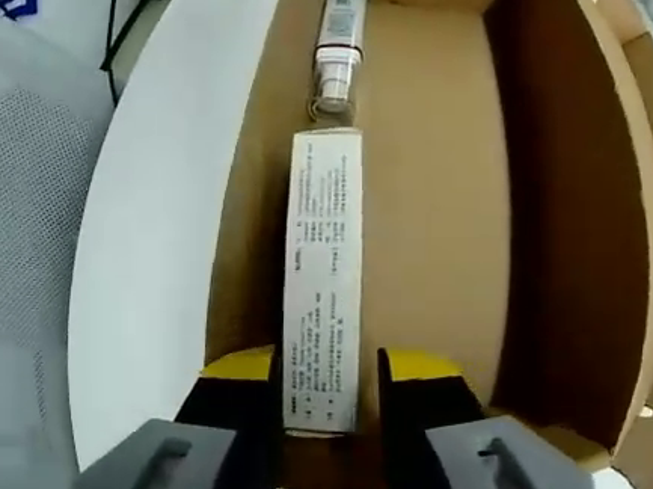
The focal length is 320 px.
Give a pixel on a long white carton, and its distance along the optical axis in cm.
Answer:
(321,275), 9.8 cm

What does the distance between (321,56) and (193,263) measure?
0.150 metres

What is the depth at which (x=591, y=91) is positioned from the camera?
0.324 feet

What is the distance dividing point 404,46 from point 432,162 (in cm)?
9.4

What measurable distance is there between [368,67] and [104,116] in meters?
0.235

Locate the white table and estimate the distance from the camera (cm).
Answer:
(148, 124), 21.1 cm

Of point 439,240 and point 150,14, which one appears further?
point 150,14

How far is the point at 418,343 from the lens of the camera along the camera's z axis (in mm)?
162

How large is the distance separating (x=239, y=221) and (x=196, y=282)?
97mm

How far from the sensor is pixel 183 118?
0.678 ft

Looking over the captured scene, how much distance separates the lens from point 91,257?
201 millimetres

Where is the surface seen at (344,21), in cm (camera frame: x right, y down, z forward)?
(1.1, -14.0, 16.6)

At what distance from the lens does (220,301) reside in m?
0.102

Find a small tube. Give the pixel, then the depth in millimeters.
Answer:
[337,24], 166 millimeters

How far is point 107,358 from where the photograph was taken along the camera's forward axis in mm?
188

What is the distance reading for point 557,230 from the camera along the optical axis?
0.444ft

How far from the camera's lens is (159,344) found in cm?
18.4

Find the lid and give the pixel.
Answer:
[646,230]

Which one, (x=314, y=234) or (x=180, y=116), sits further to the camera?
(x=180, y=116)

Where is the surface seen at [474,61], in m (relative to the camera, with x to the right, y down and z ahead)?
(0.107, -0.129, 0.182)

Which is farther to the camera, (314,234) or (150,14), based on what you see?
(150,14)
